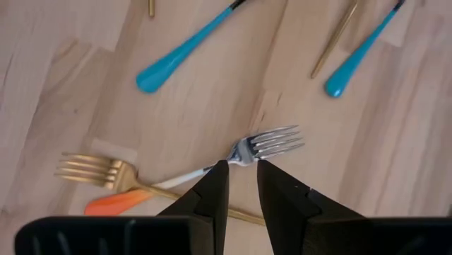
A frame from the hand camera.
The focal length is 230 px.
**To bring the blue handle near x=154, y=75 to the silver-tined fork near x=277, y=141, should the robot move it toward the left or the right side of the image?**
right

**Is the silver-tined fork near x=277, y=141 found to the left or right of the gold fork near x=109, y=173 in this wrist-cam image?**
right

**The blue handle near x=154, y=75 won't move. To reach it, does the gold fork near x=109, y=173 go up or down in the image?**
up

**which way does the blue handle near x=154, y=75 move in the image to get to the silver-tined fork near x=277, y=141, up or down?**
down

